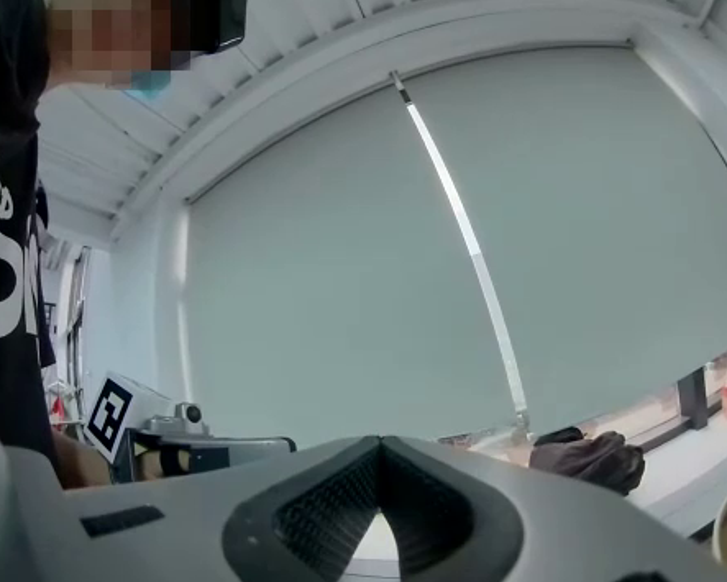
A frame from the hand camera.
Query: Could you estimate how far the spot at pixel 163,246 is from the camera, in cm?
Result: 154.2
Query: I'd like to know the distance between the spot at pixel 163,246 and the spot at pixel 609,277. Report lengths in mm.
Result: 2503
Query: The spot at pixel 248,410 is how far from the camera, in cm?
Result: 114.4
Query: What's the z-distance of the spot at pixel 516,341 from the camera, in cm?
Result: 77.4
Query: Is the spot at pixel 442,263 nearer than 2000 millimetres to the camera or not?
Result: yes
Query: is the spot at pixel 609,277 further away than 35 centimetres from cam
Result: yes
